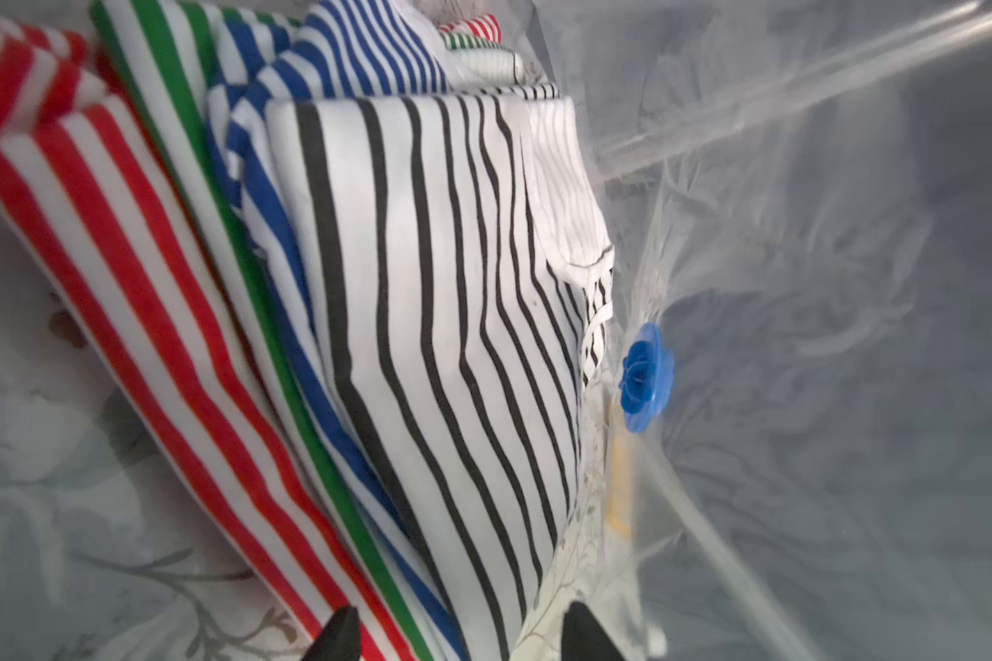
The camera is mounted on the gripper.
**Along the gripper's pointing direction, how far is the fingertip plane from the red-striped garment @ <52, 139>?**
0.8 inches

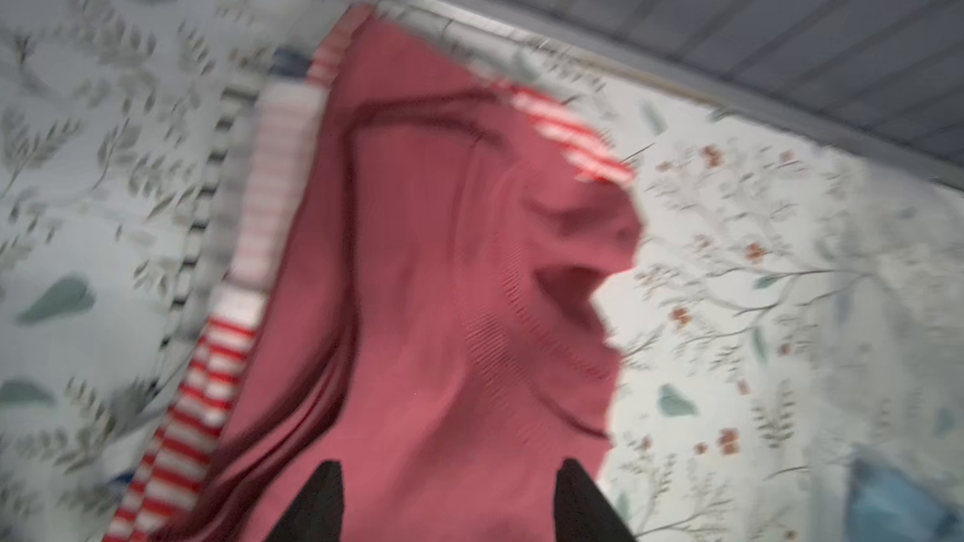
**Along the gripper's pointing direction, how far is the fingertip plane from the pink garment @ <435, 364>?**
3.4 inches

